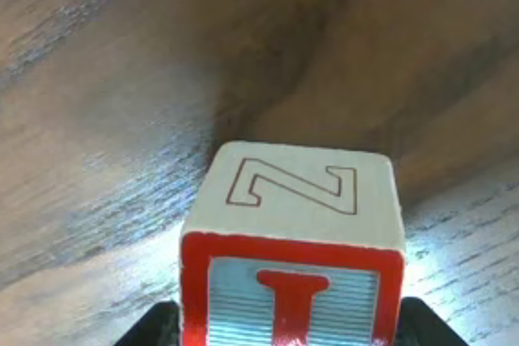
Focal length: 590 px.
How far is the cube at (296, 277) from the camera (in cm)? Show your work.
Actual span ≈ 2.9 cm
Edges: (180, 266), (399, 288)
Apparent span = √((399 - 180)² + (288 - 266)²) = 220 px
Depth = focal length × actual span / apparent span = 590 × 2.9 / 220 = 7.8 cm
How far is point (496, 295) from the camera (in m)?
0.110
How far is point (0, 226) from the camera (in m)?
0.116
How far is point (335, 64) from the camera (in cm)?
9.7
